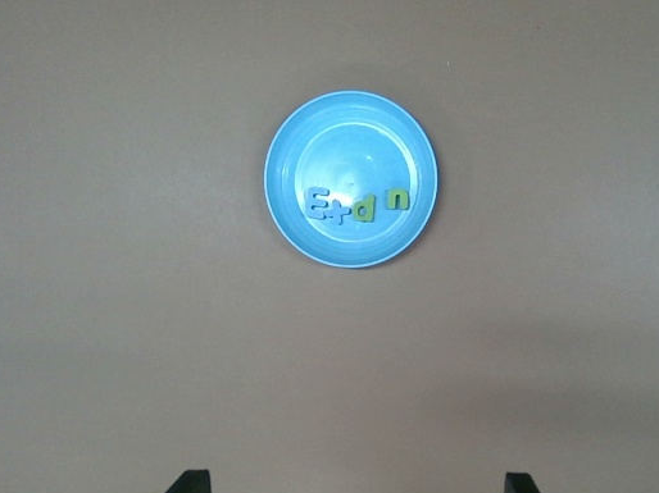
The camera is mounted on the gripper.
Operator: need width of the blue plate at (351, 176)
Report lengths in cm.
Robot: 19.8 cm
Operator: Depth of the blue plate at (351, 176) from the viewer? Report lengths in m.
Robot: 0.589 m
